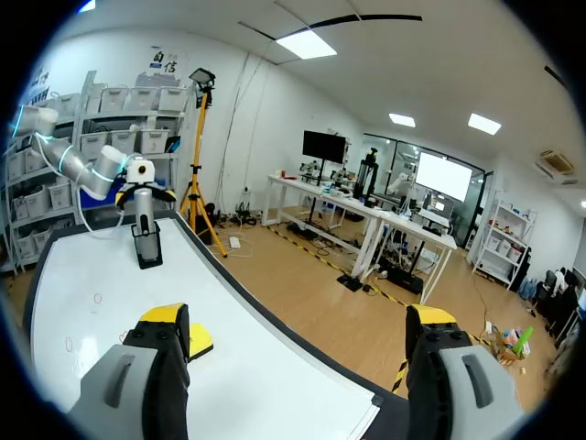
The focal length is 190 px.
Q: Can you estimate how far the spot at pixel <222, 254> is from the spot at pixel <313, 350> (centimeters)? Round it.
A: 176
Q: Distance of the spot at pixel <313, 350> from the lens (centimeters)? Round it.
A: 30
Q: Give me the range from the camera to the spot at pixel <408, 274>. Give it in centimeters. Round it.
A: 204
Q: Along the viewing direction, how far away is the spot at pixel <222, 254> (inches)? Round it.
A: 73
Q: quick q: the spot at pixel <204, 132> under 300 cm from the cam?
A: Yes
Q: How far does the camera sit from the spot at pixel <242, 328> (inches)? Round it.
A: 12
